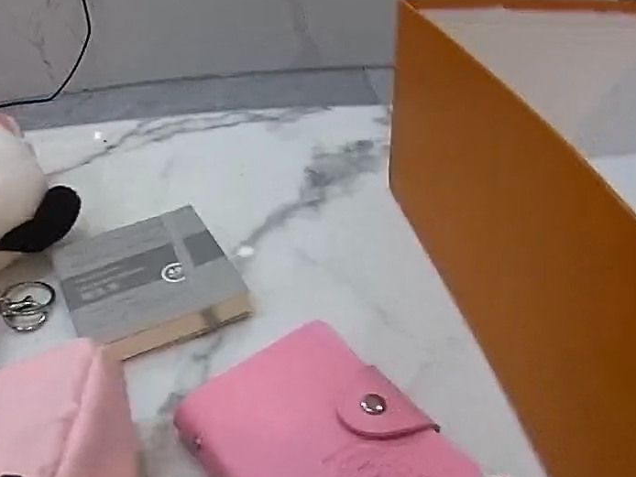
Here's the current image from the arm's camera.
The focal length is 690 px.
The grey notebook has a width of 3.1 in.
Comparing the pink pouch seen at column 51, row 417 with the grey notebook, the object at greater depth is the grey notebook.
